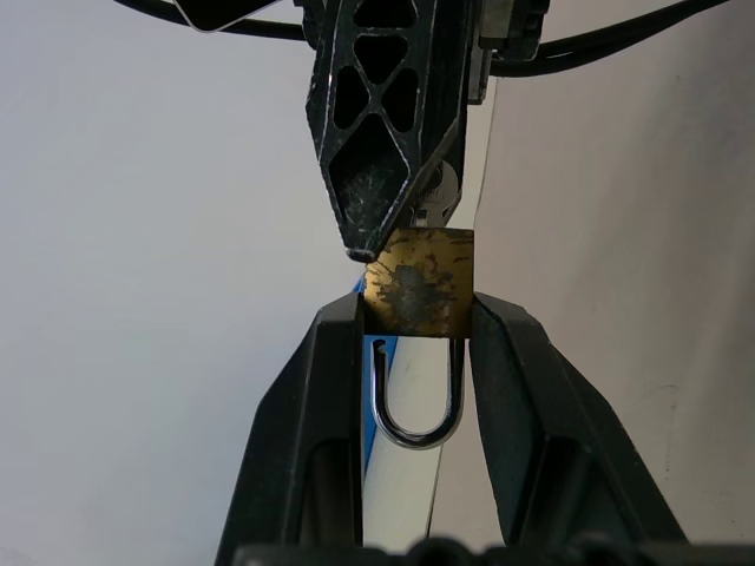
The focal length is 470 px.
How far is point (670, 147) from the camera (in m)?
0.204
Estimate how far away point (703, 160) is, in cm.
18.3
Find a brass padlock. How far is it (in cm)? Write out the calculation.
Position in the image: (418, 281)
Edge pixels: (365, 280), (474, 284)
Size in the image = √((474 − 365)² + (284 − 280)²) = 109 px
Real size ≈ 2.4 cm
Distance from the camera = focal length × real size ÷ size in the image = 470 × 2.4 ÷ 109 = 10.3 cm
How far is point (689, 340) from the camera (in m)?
0.157
